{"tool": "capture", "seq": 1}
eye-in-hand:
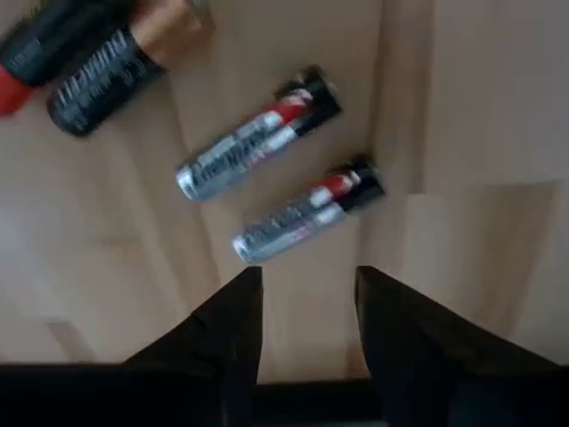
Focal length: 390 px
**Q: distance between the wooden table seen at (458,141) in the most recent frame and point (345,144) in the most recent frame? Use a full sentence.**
A string stretched from the wooden table seen at (458,141) in the most recent frame to point (345,144) in the most recent frame would measure 3.3 cm.

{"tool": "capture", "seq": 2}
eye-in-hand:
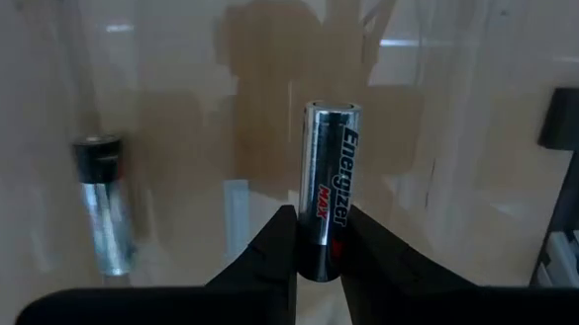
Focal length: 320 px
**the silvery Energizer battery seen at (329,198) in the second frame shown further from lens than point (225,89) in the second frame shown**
no

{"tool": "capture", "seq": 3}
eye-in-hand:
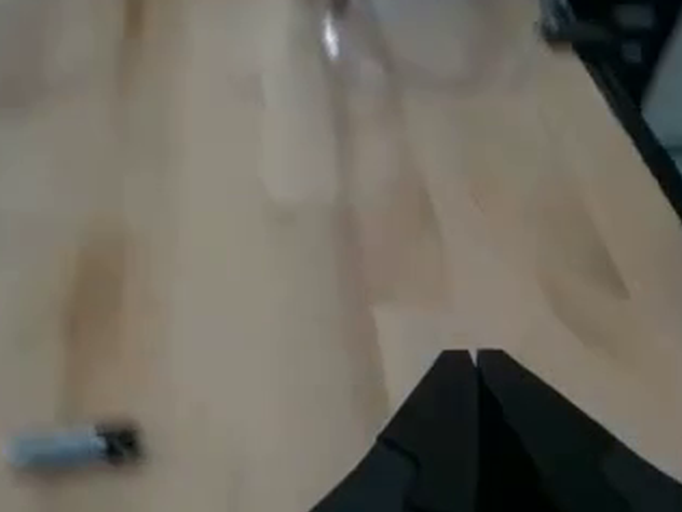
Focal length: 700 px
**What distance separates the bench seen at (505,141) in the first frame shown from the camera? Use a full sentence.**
The estimated depth of the bench seen at (505,141) in the first frame shown from the camera is 11.5 cm.

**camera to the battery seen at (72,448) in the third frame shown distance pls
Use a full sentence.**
The battery seen at (72,448) in the third frame shown appears at a camera distance of 28.0 cm.

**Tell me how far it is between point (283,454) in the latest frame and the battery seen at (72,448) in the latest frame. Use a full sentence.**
Going straight from point (283,454) in the latest frame to the battery seen at (72,448) in the latest frame covers 8.2 cm.

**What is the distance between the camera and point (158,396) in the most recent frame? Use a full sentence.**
Looking through the camera, point (158,396) in the most recent frame is about 30.9 cm away.

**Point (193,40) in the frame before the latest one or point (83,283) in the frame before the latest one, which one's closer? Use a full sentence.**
Out of point (83,283) in the frame before the latest one and point (193,40) in the frame before the latest one, closest to the camera is point (193,40) in the frame before the latest one.

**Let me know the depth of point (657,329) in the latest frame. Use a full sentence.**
Point (657,329) in the latest frame sits 34.8 cm from the camera.

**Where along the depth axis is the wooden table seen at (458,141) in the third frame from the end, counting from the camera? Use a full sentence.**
The wooden table seen at (458,141) in the third frame from the end is at a depth of 11.5 cm.

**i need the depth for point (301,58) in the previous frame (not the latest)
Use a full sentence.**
The distance from the camera to point (301,58) in the previous frame (not the latest) is 11.7 cm.

